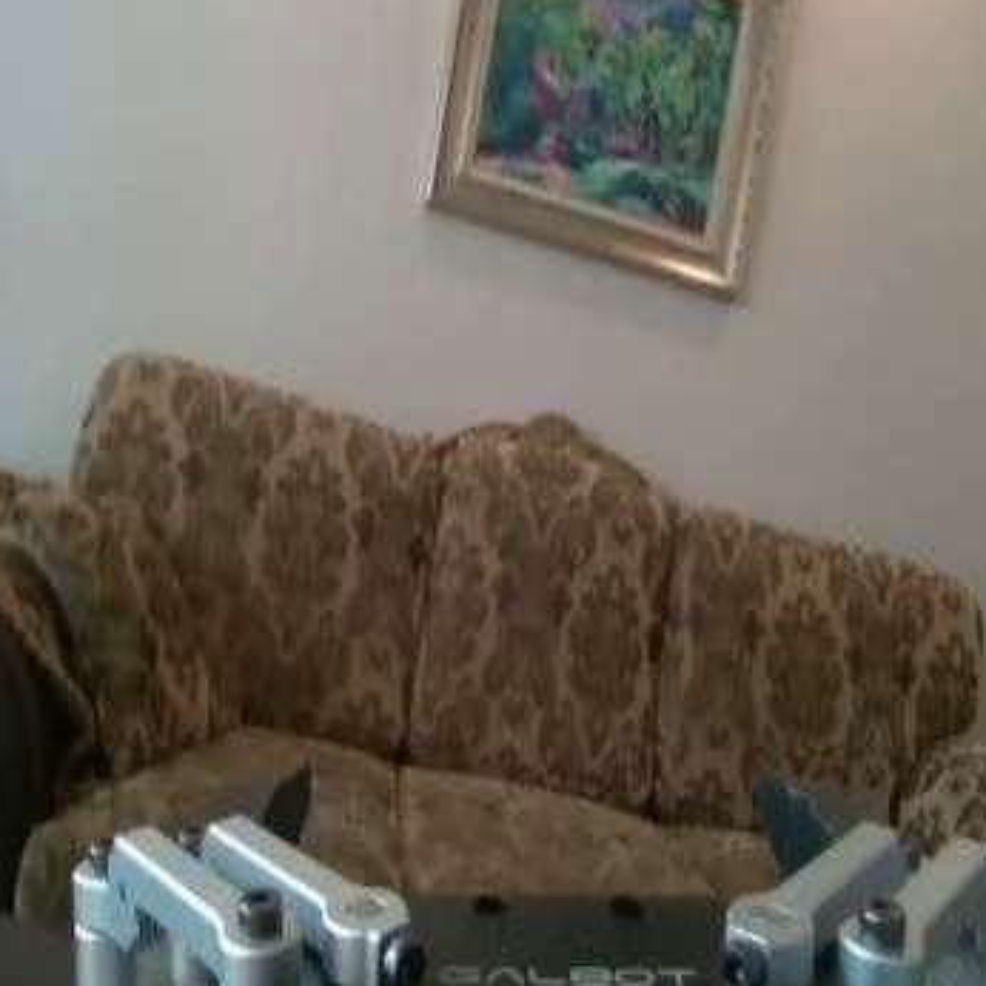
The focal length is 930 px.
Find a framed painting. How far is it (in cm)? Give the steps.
Location: (614, 44)
Edge pixels: (455, 52), (764, 104)
Span in pixels = sqrt((764 - 455)^2 + (104 - 52)^2) = 313 px
Real span ≈ 77.7 cm
Depth = focal length * real span / span in pixels = 930 * 77.7 / 313 = 230.9 cm
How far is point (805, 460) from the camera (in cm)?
236.2
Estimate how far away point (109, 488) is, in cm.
182.3
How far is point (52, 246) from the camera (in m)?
2.114
